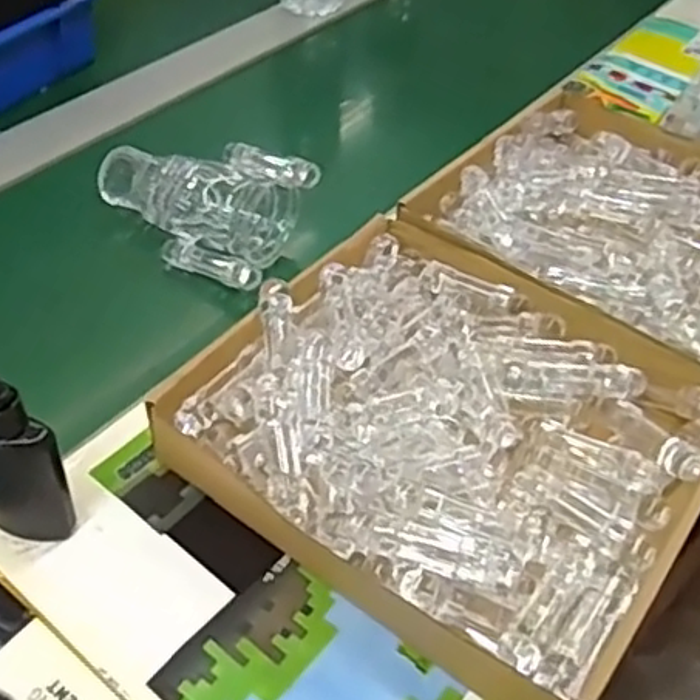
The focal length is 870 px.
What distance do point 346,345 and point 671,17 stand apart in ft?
2.72

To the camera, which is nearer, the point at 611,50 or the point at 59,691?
the point at 59,691

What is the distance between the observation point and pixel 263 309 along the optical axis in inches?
23.48

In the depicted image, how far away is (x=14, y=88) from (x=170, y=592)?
0.62m

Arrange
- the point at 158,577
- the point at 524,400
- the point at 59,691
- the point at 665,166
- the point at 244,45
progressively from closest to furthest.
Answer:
the point at 59,691 < the point at 158,577 < the point at 524,400 < the point at 665,166 < the point at 244,45

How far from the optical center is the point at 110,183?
775 millimetres

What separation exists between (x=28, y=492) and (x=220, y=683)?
16.1 cm

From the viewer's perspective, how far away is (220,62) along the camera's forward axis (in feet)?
3.31

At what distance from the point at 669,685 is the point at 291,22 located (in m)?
0.84

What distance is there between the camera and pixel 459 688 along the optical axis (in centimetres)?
49.8

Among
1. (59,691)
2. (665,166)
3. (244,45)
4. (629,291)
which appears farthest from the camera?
(244,45)

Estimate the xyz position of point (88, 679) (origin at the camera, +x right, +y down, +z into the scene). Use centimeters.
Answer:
(-14.2, 17.7, 48.5)

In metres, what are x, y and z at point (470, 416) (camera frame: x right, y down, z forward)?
(0.079, 0.043, 0.589)

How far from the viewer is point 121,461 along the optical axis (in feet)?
1.93

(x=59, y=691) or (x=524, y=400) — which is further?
(x=524, y=400)

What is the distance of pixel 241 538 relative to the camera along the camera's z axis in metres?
0.55

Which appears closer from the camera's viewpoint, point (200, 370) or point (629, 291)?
point (200, 370)

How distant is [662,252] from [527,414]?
21.0 cm

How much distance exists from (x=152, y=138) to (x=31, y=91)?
143mm

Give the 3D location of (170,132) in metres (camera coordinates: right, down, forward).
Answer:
(-0.202, -0.246, 0.960)

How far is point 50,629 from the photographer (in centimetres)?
50.2

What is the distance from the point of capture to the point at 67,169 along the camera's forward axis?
847mm

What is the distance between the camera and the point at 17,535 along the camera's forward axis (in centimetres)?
54.3
